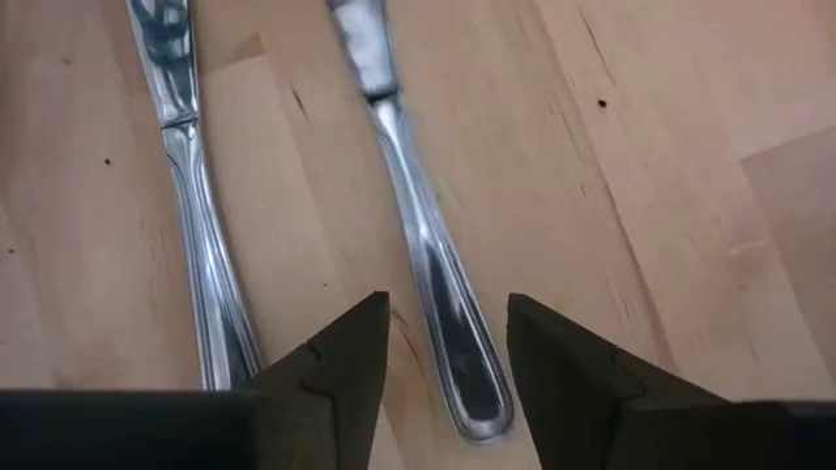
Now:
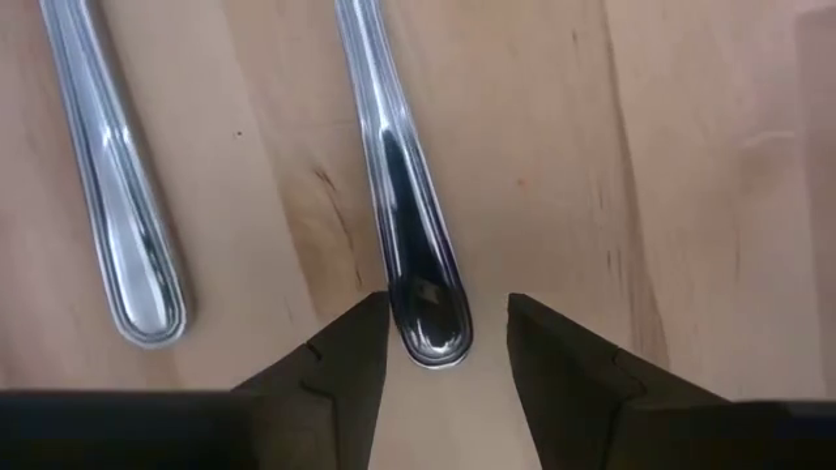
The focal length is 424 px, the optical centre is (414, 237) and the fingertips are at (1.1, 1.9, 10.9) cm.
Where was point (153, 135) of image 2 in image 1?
[252, 282]
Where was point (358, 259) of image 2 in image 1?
[428, 380]
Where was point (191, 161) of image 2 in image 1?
[285, 308]
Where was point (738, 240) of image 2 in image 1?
[748, 335]
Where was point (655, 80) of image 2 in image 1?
[648, 212]
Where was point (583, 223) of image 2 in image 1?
[616, 336]
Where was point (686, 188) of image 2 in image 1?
[693, 295]
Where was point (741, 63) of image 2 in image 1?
[710, 194]
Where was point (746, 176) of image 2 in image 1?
[738, 280]
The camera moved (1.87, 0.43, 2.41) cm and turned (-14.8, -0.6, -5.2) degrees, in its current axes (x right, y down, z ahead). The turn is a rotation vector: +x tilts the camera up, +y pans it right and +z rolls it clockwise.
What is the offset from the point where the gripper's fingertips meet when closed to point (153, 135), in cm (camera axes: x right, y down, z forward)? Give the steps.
Same point in image 1: (252, 282)
Lens distortion: small
Without the rotation = (252, 282) rotated by (14.8, 0.6, 5.2) degrees = (257, 157)
Parallax in x = 257 - 153 = 104 px
Pixels from centre = 257 - 414 = -157 px
Depth = (focal length × move right - pixels from centre × move ahead) / parallax = (424 × 1.87 - (-157) × 2.41) / 104 = (792.88 - (-378.37)) / 104 = 1171.25 / 104 = 11.3 cm
Right of the camera = (x - centre x) × depth / focal length = (153 - 414) × 11.3 / 424 = -7.0 cm
Down from the camera = (y - centre y) × depth / focal length = (135 - 237) × 11.3 / 424 = -2.7 cm
From the fingertips = (right, down, depth) - fingertips = (-7.0, -2.7, 11.3) - (1.1, 1.9, 10.9) = (-8.1, -4.6, 0.4) cm
If I closed now, would that point be between the fingertips? no
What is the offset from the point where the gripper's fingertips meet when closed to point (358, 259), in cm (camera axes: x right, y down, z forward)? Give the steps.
Same point in image 1: (428, 380)
Lens distortion: small
Without the rotation = (428, 380) rotated by (14.8, 0.6, 5.2) degrees = (424, 266)
Parallax in x = 424 - 358 = 66 px
Pixels from centre = 424 - 414 = 10 px
Depth = (focal length × move right - pixels from centre × move ahead) / parallax = (424 × 1.87 - 10 × 2.41) / 66 = (792.88 - 24.1) / 66 = 768.78 / 66 = 11.6 cm
Right of the camera = (x - centre x) × depth / focal length = (358 - 414) × 11.6 / 424 = -1.5 cm
Down from the camera = (y - centre y) × depth / focal length = (259 - 237) × 11.6 / 424 = 0.6 cm
From the fingertips = (right, down, depth) - fingertips = (-1.5, 0.6, 11.6) - (1.1, 1.9, 10.9) = (-2.6, -1.3, 0.7) cm
If I closed now, would that point be between the fingertips? maybe
